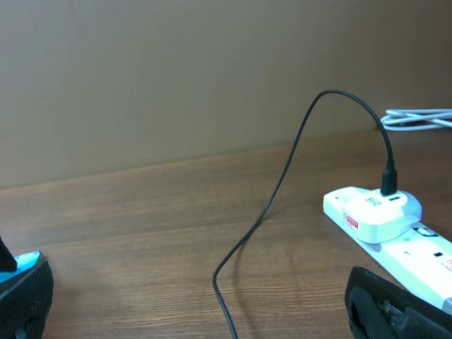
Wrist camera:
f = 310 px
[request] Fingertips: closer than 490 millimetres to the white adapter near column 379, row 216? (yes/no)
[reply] yes
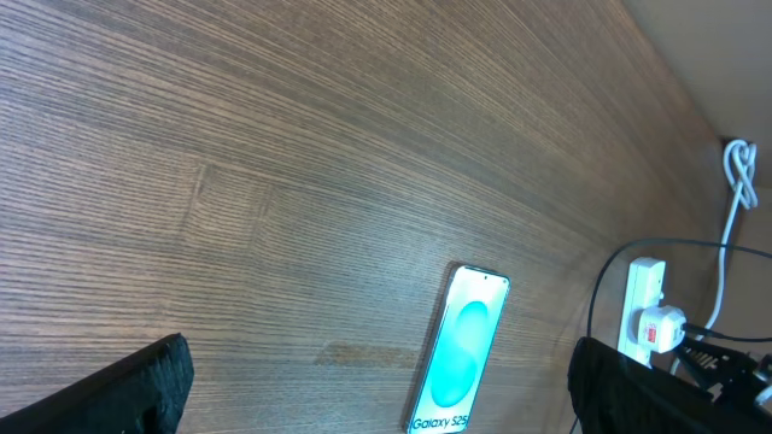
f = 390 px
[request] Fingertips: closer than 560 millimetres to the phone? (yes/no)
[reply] yes
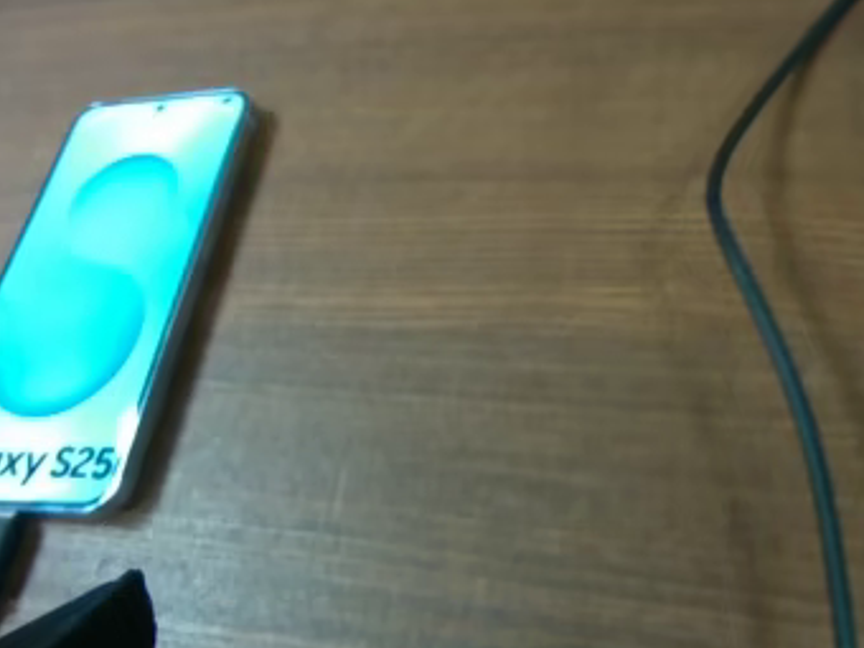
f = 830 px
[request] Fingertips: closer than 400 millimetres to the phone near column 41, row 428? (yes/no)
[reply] yes
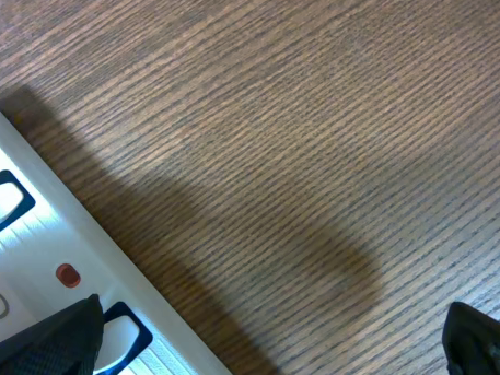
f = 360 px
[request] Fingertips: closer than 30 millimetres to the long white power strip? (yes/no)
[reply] no
